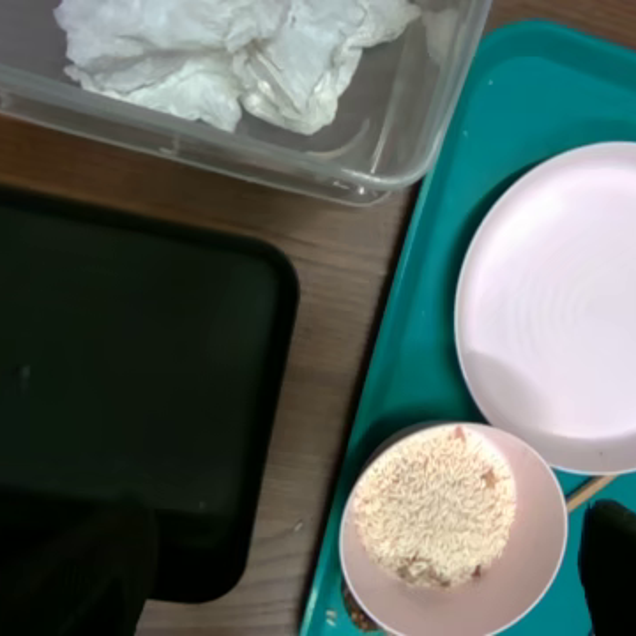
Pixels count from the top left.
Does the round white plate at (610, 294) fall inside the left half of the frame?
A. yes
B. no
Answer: B
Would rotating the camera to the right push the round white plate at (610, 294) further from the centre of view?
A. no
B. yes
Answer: A
